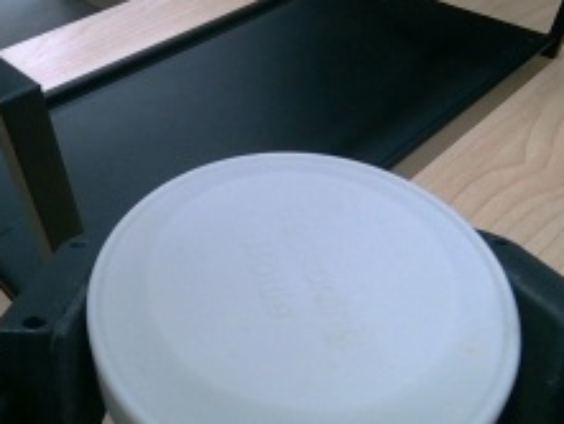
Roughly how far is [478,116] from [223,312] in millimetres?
368

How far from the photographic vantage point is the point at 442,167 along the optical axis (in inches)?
14.01

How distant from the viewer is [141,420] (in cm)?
5.8

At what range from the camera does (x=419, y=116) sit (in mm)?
375

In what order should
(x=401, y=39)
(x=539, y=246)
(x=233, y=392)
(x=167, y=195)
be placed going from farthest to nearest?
(x=401, y=39)
(x=539, y=246)
(x=167, y=195)
(x=233, y=392)

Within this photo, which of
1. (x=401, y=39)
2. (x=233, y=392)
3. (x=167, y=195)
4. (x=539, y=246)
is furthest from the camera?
(x=401, y=39)

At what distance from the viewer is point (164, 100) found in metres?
0.381

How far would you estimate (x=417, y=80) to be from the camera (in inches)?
16.15

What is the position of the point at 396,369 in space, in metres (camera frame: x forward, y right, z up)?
(0.064, 0.013, -0.018)

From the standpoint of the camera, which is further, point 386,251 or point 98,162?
point 98,162

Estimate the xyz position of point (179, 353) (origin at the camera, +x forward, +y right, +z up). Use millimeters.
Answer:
(63, -12, -17)

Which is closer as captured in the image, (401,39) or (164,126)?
(164,126)

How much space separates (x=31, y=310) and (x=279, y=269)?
0.109 ft

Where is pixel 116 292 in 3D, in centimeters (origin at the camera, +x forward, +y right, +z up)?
(6.9, -2.1, -1.0)

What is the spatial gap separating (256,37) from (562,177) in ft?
0.807

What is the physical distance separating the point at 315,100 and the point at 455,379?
13.21 inches

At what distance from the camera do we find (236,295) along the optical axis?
7.0 centimetres

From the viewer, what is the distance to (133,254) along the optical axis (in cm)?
7.4

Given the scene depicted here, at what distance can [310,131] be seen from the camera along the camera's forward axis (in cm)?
35.9

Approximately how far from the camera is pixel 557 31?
1.476ft

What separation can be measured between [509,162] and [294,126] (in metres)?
0.135

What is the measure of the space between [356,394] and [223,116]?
32.2 centimetres

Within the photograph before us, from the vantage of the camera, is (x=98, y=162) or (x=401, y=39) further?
(x=401, y=39)
